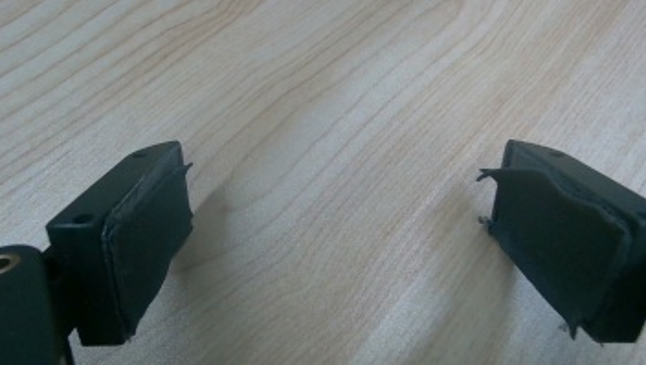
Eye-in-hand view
Estimate depth: the point at x=100, y=320. Use cm. Answer in a sentence. Answer: It's 6.5 centimeters away.
How much distance lies between the point at x=100, y=320 and the point at x=263, y=360, point to point (cm)? Answer in a sentence. Answer: My estimate is 4.1 centimeters.
7 centimeters — is the point at x=452, y=134 closer than that to the camera? Answer: no
